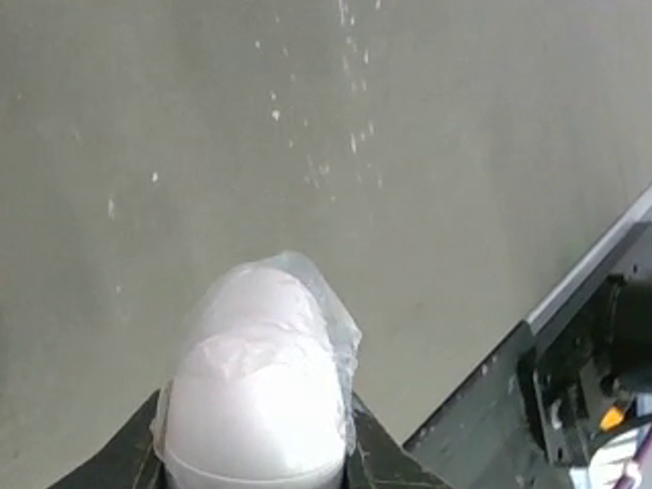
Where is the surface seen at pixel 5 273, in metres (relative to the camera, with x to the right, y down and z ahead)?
(-0.073, 0.006, 0.177)

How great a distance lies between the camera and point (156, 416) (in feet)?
0.403

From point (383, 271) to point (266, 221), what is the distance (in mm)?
65

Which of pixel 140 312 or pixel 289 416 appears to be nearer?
pixel 289 416

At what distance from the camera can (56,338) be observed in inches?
7.35

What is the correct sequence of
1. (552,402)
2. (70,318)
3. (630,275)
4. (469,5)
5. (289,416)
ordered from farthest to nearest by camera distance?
(630,275) → (552,402) → (469,5) → (70,318) → (289,416)

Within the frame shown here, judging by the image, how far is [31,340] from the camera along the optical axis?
0.595 feet

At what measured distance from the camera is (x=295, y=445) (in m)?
0.099

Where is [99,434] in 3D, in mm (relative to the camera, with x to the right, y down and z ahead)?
(-57, 48, 195)

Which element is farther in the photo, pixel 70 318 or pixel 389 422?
pixel 389 422

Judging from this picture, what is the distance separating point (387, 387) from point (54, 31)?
17.4cm

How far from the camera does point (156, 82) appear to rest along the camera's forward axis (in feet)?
0.709

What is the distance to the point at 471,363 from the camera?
35.0 cm

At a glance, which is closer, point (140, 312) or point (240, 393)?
point (240, 393)

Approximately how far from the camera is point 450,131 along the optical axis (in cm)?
34.1

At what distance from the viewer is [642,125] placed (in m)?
0.542

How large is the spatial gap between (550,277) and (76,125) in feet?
0.945

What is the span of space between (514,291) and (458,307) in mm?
53

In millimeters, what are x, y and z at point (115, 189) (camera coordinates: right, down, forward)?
(-54, -14, 203)

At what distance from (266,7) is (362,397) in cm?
13.6

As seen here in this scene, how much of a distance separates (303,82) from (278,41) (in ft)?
0.053

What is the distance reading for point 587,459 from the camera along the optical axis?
41.4cm

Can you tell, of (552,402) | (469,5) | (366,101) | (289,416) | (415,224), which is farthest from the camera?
(552,402)
